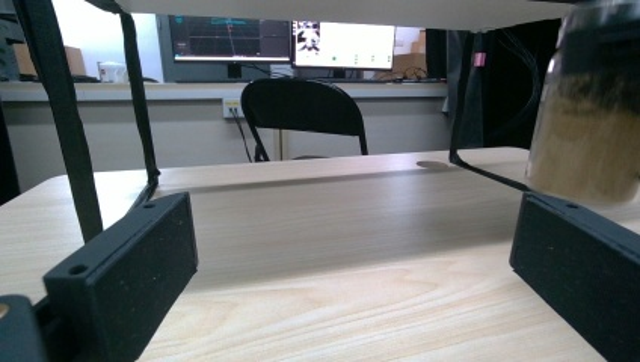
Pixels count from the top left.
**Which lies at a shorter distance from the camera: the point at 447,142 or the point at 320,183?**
It looks like the point at 320,183 is nearer.

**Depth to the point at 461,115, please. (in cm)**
55.3 cm or so.

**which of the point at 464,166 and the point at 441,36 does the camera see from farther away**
The point at 441,36 is farther.

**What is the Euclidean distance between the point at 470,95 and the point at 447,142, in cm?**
About 43.3 cm, straight-line.

